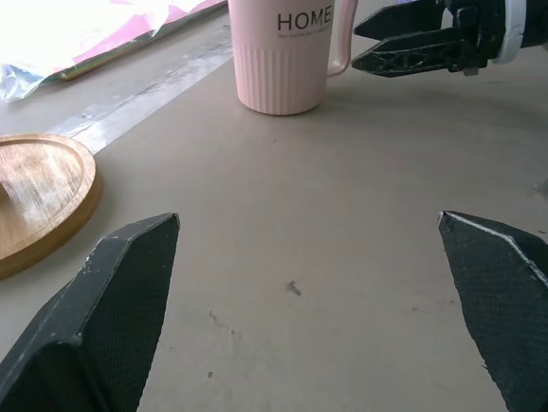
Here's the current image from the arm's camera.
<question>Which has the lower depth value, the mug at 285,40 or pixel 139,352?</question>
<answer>pixel 139,352</answer>
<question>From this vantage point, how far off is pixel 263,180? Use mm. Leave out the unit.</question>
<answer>248</answer>
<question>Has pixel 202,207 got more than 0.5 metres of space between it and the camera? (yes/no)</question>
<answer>no</answer>
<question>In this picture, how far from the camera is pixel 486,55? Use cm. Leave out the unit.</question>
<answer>27.2</answer>
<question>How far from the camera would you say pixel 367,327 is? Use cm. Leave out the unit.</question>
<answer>17.2</answer>
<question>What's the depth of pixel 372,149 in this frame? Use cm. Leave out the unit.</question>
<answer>27.0</answer>
